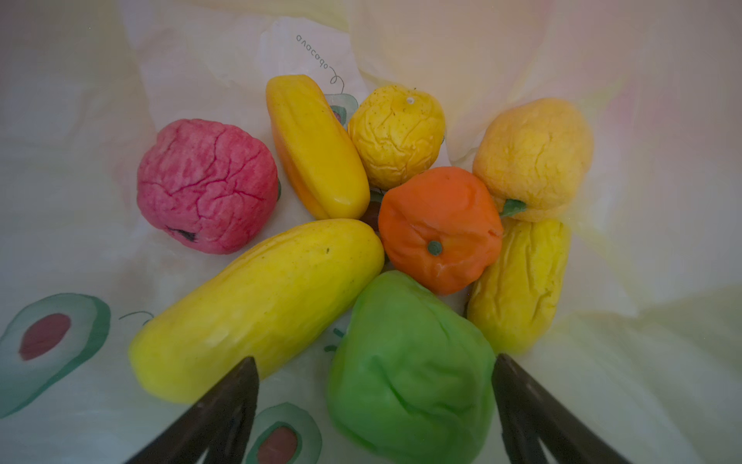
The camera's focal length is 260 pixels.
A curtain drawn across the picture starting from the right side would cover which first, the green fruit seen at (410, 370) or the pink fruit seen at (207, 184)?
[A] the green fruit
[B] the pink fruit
[A]
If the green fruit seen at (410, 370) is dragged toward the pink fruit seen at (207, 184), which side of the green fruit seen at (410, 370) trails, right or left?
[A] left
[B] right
[B]
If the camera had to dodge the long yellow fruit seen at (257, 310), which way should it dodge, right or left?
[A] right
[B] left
[A]
